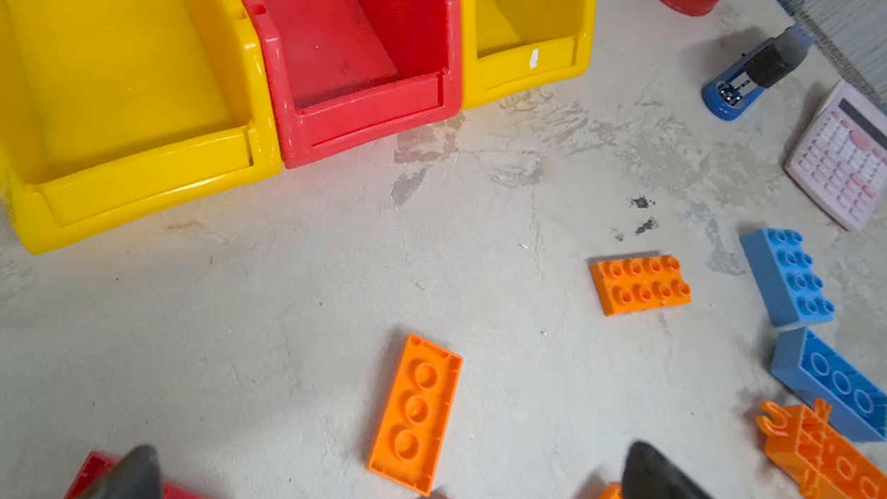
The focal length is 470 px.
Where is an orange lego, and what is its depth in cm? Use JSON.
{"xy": [405, 455], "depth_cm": 22.9}
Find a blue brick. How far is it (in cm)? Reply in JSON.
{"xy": [812, 368], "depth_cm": 30.0}
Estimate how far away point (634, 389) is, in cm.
28.5
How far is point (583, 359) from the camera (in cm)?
28.6
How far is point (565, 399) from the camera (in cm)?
27.2
